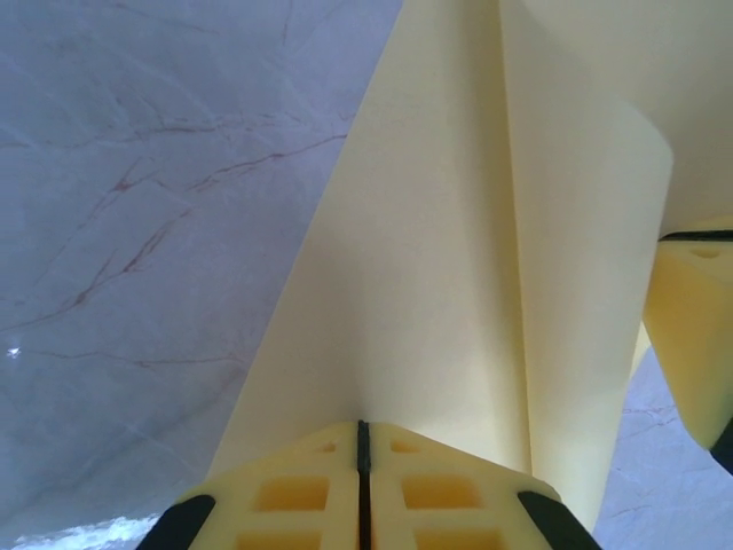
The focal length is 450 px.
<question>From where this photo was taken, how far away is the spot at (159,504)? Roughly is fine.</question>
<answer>3 inches</answer>
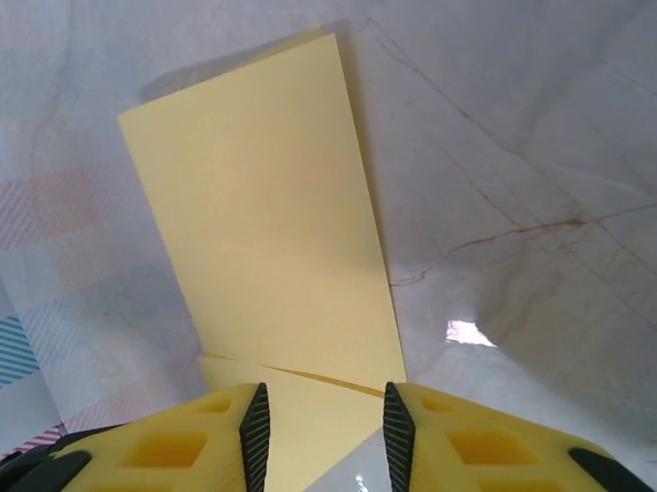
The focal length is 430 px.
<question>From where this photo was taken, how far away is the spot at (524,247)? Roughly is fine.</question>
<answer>3 inches</answer>
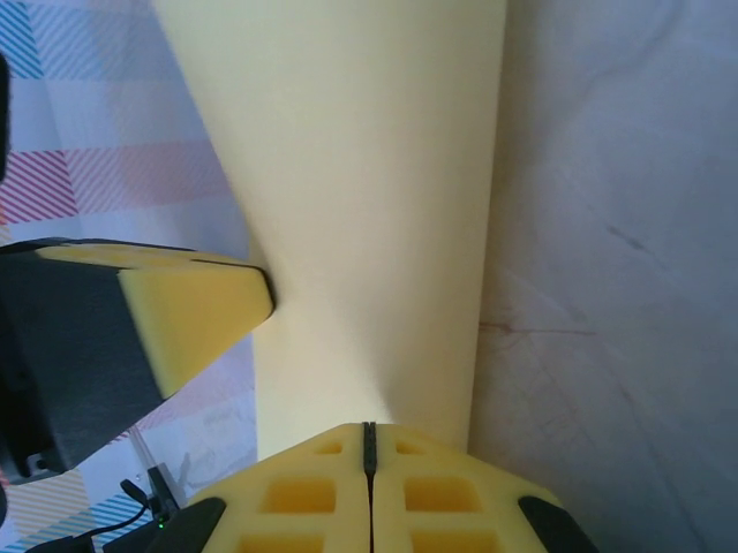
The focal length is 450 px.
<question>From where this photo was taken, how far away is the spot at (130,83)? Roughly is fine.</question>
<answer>9 inches</answer>
